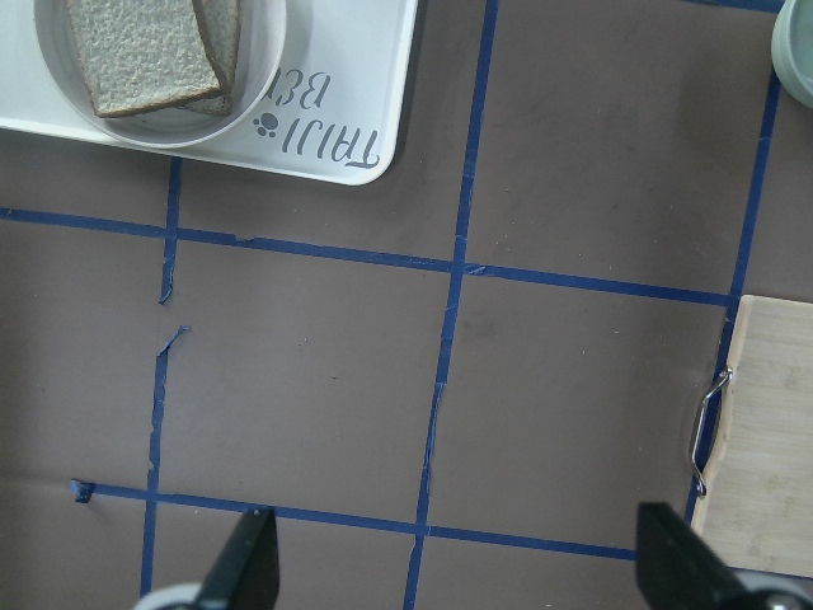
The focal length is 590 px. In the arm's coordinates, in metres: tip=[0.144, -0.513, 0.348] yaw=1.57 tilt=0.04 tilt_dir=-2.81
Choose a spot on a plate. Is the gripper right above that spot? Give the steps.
Plate: at (170, 127)
Spot straight below the gripper: (430, 342)
Error right in the picture: about -0.209 m
Error up in the picture: about 0.186 m
Picture right, in the arm's axes = (cos(yaw), sin(yaw)) = (cos(1.57), sin(1.57)) = (0.001, 1.000)
Picture up, in the arm's axes = (-sin(yaw), cos(yaw)) = (-1.000, 0.001)
Move = error right * picture right + error up * picture up = -0.209 * (0.001, 1.000) + 0.186 * (-1.000, 0.001) = (-0.186, -0.209) m
New position = tip + move = (0.144, -0.513) + (-0.186, -0.209) = (-0.042, -0.722) m
Distance to move = sqrt((-0.186)^2 + (-0.209)^2) = 0.280 m
Lined up (within 0.02 m)? 0.280 >= 0.02, so no
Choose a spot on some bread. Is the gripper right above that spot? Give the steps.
Bread: at (145, 62)
Spot straight below the gripper: (430, 342)
Error right in the picture: about -0.211 m
Error up in the picture: about 0.227 m
Picture right, in the arm's axes = (cos(yaw), sin(yaw)) = (cos(1.57), sin(1.57)) = (0.001, 1.000)
Picture up, in the arm's axes = (-sin(yaw), cos(yaw)) = (-1.000, 0.001)
Move = error right * picture right + error up * picture up = -0.211 * (0.001, 1.000) + 0.227 * (-1.000, 0.001) = (-0.227, -0.211) m
New position = tip + move = (0.144, -0.513) + (-0.227, -0.211) = (-0.083, -0.724) m
Distance to move = sqrt((-0.227)^2 + (-0.211)^2) = 0.310 m
Lined up (within 0.02 m)? 0.310 >= 0.02, so no
